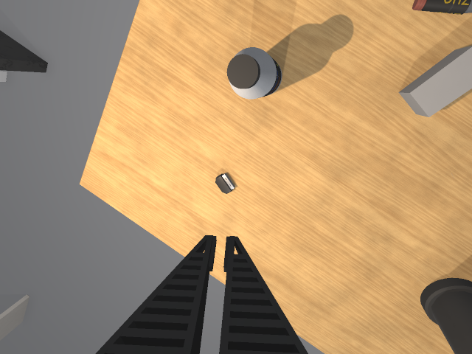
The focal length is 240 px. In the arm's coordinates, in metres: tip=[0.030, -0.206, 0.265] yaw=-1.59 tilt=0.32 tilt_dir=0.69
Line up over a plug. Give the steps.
Plug: pixel (224, 183)
Where the gripper would land: (274, 137)
Offset right in the picture: about -0.077 m
Offset up in the picture: about -0.082 m
Picture right, in the arm's axes = (cos(yaw), sin(yaw)) = (cos(-1.59), sin(-1.59)) = (-0.019, -1.000)
Picture up, in the arm's axes = (-sin(yaw), cos(yaw)) = (1.000, -0.019)
Move = offset right * picture right + offset up * picture up = -0.077 * (-0.019, -1.000) + (-0.082) * (1.000, -0.019) = (-0.081, 0.079) m
Goal = tip + move = (0.030, -0.206) + (-0.081, 0.079) = (-0.051, -0.127) m
Distance to move = sqrt((-0.081)^2 + 0.079^2) = 0.113 m
Already lined up (within 0.02 m)? 0.113 >= 0.02, so no
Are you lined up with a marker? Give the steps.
Marker: pixel (444, 6)
Where the gripper would land: (274, 137)
Offset right in the picture: about 0.180 m
Offset up in the picture: about 0.165 m
Picture right, in the arm's axes = (cos(yaw), sin(yaw)) = (cos(-1.59), sin(-1.59)) = (-0.019, -1.000)
Picture up, in the arm's axes = (-sin(yaw), cos(yaw)) = (1.000, -0.019)
Move = offset right * picture right + offset up * picture up = 0.180 * (-0.019, -1.000) + 0.165 * (1.000, -0.019) = (0.162, -0.183) m
Goal = tip + move = (0.030, -0.206) + (0.162, -0.183) = (0.192, -0.389) m
Distance to move = sqrt(0.162^2 + (-0.183)^2) = 0.244 m
Lined up (within 0.02 m)? 0.244 >= 0.02, so no
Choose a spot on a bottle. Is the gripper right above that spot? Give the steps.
Bottle: pixel (250, 73)
Where the gripper would land: (274, 137)
Offset right in the picture: about -0.014 m
Offset up in the picture: about 0.088 m
Picture right, in the arm's axes = (cos(yaw), sin(yaw)) = (cos(-1.59), sin(-1.59)) = (-0.019, -1.000)
Picture up, in the arm's axes = (-sin(yaw), cos(yaw)) = (1.000, -0.019)
Move = offset right * picture right + offset up * picture up = -0.014 * (-0.019, -1.000) + 0.088 * (1.000, -0.019) = (0.088, 0.012) m
Goal = tip + move = (0.030, -0.206) + (0.088, 0.012) = (0.118, -0.194) m
Distance to move = sqrt(0.088^2 + 0.012^2) = 0.089 m
Lined up (within 0.02 m)? 0.089 >= 0.02, so no
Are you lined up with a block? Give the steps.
Block: pixel (440, 83)
Where the gripper would land: (274, 137)
Offset right in the picture: about 0.188 m
Offset up in the picture: about 0.085 m
Picture right, in the arm's axes = (cos(yaw), sin(yaw)) = (cos(-1.59), sin(-1.59)) = (-0.019, -1.000)
Picture up, in the arm's axes = (-sin(yaw), cos(yaw)) = (1.000, -0.019)
Move = offset right * picture right + offset up * picture up = 0.188 * (-0.019, -1.000) + 0.085 * (1.000, -0.019) = (0.081, -0.190) m
Goal = tip + move = (0.030, -0.206) + (0.081, -0.190) = (0.111, -0.396) m
Distance to move = sqrt(0.081^2 + (-0.190)^2) = 0.207 m
Lined up (within 0.02 m)? 0.207 >= 0.02, so no
